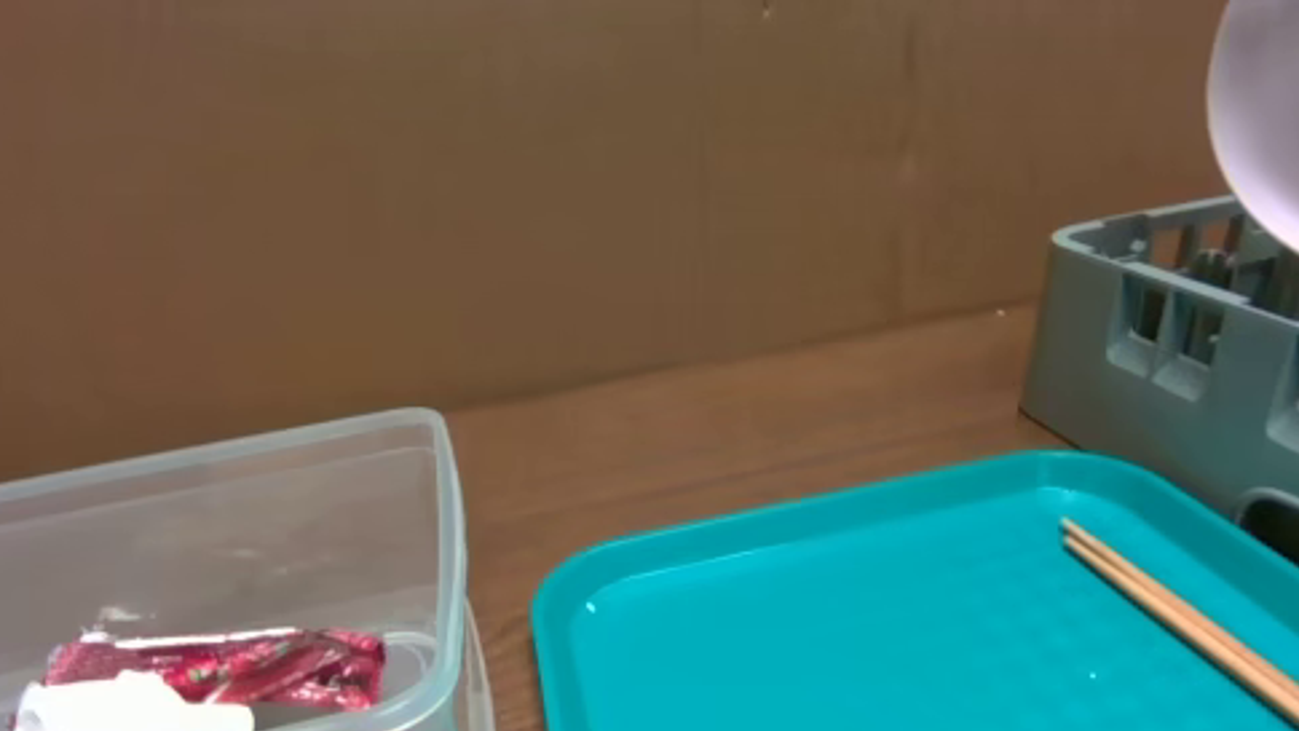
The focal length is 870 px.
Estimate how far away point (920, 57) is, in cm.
55.7
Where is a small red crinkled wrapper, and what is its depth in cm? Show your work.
Position in the image: (298, 668)
Edge pixels: (46, 670), (381, 670)
Apparent span = 381 - 46 = 335 px
Actual span ~ 11.6 cm
Distance = focal length * actual span / apparent span = 870 * 11.6 / 335 = 30.1 cm
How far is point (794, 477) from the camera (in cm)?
47.7
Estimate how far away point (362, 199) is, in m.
0.533
